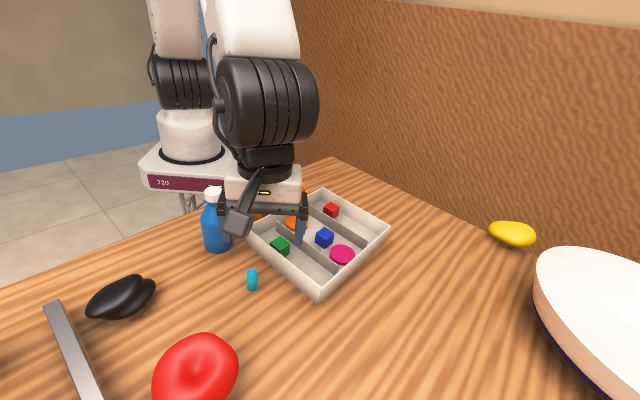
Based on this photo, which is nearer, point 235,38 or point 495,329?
point 235,38

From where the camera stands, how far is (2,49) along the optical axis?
7.433ft

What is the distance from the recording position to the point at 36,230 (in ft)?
4.736

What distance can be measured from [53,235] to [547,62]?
2.402 m

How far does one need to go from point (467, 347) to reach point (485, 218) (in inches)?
42.49

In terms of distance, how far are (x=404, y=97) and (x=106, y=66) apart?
3164 millimetres

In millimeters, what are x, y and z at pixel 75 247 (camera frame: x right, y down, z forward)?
(-1262, 245, 1388)

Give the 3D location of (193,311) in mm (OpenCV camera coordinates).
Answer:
(-197, 173, 418)

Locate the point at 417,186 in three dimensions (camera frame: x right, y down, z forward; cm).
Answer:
(54.4, -7.5, 150.1)

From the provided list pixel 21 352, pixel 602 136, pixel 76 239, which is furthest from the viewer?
pixel 76 239

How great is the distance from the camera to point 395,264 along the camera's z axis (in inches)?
22.04

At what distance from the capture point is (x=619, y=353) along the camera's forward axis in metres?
0.452

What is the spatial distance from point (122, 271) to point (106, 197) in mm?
1656

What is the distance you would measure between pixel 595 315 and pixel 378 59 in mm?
1307

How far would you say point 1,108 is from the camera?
7.906 feet

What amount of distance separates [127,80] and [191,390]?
373.4 centimetres

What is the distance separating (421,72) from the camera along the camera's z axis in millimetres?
1278

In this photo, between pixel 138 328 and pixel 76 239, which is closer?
pixel 138 328

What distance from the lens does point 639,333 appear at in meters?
0.492

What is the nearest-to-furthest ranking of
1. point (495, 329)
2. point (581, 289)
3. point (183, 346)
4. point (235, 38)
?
point (235, 38) → point (183, 346) → point (495, 329) → point (581, 289)

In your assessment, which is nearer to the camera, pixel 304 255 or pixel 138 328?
pixel 138 328

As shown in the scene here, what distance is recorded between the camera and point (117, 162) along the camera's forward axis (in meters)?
2.089

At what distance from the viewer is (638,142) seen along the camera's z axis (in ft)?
3.013
